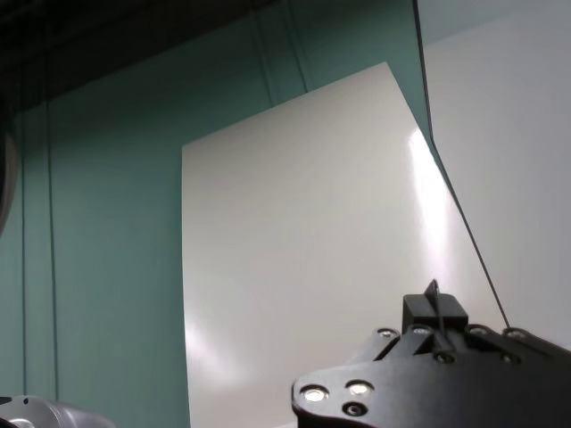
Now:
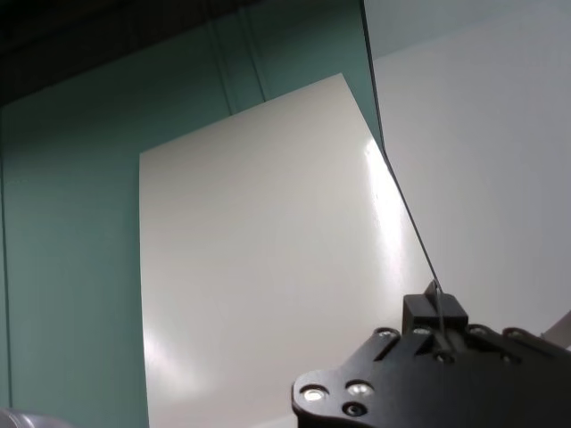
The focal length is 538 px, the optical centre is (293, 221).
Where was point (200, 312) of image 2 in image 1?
[240, 305]
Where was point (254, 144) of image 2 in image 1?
[295, 135]
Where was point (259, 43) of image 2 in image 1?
[301, 33]
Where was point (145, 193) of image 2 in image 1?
[187, 186]
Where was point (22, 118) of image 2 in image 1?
[69, 112]
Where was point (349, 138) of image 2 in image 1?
[393, 129]
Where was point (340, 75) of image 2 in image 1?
[384, 63]
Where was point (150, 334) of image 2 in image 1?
[190, 327]
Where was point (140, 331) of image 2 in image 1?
[182, 322]
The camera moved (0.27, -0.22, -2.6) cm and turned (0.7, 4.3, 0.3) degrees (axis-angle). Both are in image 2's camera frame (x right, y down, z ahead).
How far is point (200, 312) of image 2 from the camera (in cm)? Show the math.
Same point in image 1: (240, 305)
Lens distortion: small
Without the rotation = (240, 305) rotated by (-0.7, -4.3, -0.3) degrees = (199, 313)
Disparity in x = 199 − 200 = -1 px, too small to triangulate
Depth ≈ 154.5 cm
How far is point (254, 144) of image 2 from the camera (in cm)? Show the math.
Same point in image 1: (295, 135)
Lens distortion: small
Without the rotation = (295, 135) rotated by (-0.7, -4.3, -0.3) degrees = (254, 142)
Disparity in y = 142 − 144 = -2 px, too small to triangulate
Depth ≈ 185.8 cm
